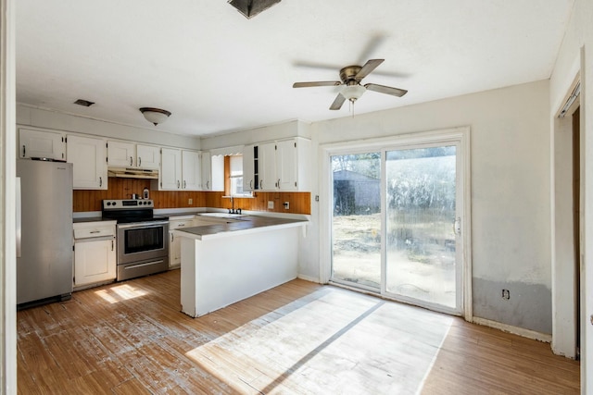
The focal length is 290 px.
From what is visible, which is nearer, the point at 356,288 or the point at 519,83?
the point at 519,83

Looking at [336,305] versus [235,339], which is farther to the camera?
[336,305]

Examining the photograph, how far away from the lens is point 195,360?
2.40 m

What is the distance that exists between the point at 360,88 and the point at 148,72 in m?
1.94

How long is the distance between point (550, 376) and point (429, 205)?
186 cm

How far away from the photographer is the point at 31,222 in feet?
11.1

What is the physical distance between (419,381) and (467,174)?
7.08ft

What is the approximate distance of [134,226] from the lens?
4.51 meters

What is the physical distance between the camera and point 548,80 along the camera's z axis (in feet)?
8.98

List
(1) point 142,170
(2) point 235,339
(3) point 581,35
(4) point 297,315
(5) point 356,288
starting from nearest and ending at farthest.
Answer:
(3) point 581,35 < (2) point 235,339 < (4) point 297,315 < (5) point 356,288 < (1) point 142,170

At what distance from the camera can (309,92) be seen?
3180 millimetres

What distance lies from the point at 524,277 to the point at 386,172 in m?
1.84

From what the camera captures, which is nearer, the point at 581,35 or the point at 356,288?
the point at 581,35

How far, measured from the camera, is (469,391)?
2053 millimetres

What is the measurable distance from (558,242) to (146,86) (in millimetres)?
4146

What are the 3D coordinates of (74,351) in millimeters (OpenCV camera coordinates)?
(-1947, 1349, 2512)

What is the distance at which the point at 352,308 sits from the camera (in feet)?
11.4

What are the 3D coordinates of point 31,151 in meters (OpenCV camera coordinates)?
(-3.46, -0.61, 3.75)

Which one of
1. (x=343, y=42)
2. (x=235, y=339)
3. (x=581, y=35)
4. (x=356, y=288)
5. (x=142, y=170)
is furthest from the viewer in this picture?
(x=142, y=170)

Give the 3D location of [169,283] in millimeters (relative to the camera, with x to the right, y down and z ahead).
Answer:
(-1934, 1308, 4348)

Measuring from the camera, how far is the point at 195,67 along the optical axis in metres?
2.55

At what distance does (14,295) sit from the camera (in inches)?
29.8

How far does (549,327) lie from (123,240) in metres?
5.36
